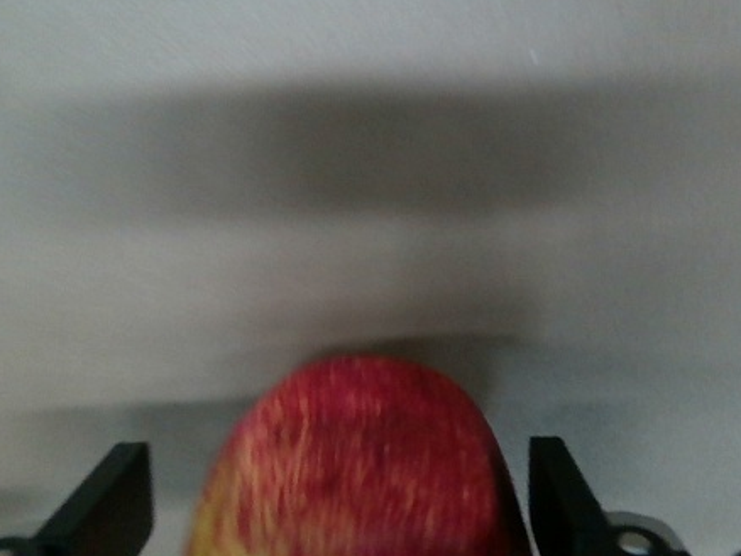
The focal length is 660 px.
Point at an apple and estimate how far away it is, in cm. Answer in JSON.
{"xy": [357, 489], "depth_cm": 11.3}
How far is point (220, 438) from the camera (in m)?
0.17
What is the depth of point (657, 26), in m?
0.13
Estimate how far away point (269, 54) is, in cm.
13.5
